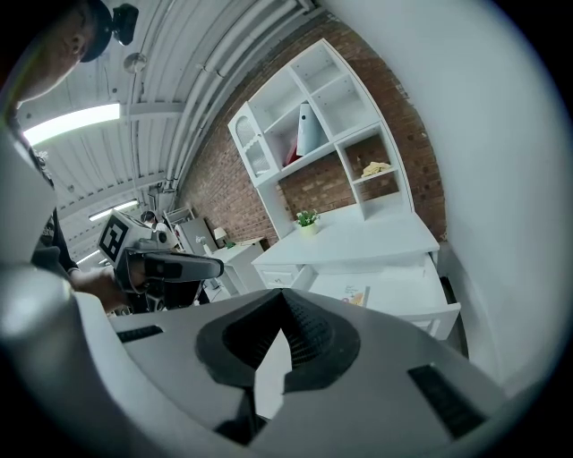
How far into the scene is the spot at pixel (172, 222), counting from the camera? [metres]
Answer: Roughly 2.69 m.
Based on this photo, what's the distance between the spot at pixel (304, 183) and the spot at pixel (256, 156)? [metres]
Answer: Roughly 0.49 m.
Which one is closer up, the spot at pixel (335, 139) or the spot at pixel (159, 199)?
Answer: The spot at pixel (335, 139).
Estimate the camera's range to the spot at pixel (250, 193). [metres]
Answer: Roughly 1.68 m.
